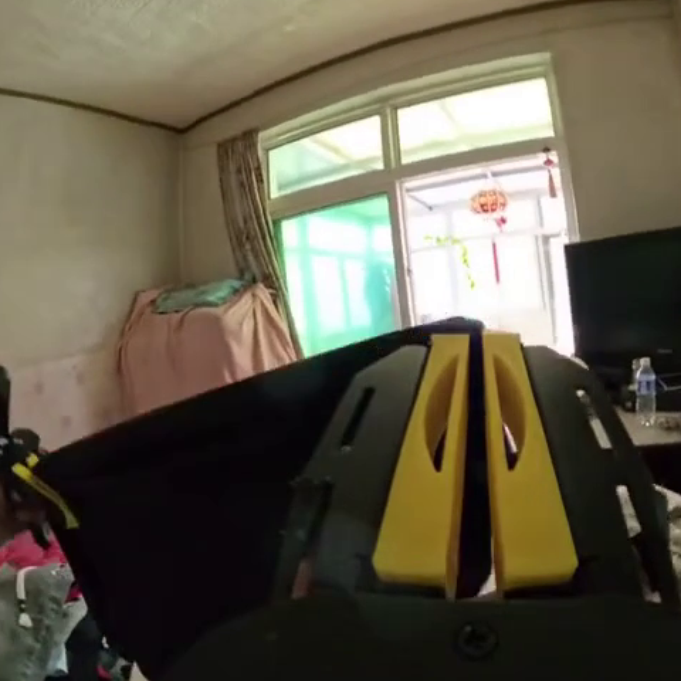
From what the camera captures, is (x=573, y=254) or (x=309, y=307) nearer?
(x=573, y=254)

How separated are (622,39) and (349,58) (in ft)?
5.08

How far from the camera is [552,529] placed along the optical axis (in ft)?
0.19

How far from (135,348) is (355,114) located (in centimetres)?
199.1

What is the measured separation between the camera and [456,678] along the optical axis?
0.128ft

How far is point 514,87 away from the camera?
1.74m

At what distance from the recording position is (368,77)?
6.675 feet

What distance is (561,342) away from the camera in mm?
1826

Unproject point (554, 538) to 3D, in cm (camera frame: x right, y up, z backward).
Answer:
(3.4, -3.5, -5.6)

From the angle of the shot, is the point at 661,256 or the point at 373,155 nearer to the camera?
the point at 661,256

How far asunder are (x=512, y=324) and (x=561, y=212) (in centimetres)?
66.1

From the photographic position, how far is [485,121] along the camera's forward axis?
1867 millimetres

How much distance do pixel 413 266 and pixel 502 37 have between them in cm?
138.1

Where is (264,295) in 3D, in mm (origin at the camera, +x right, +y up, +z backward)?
(-464, 264, -2434)

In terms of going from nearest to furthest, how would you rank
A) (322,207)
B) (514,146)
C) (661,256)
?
(661,256) < (514,146) < (322,207)

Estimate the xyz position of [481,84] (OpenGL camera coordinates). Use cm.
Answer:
(67.6, 141.0, -180.9)

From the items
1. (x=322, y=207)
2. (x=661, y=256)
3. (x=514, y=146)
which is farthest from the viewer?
(x=322, y=207)

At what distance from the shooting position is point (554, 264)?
5.961ft

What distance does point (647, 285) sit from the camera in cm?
124.1

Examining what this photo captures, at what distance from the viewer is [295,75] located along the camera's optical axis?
2.29 meters

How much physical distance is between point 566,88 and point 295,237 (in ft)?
6.01

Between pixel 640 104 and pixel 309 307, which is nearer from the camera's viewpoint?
pixel 640 104

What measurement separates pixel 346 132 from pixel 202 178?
114.1 centimetres
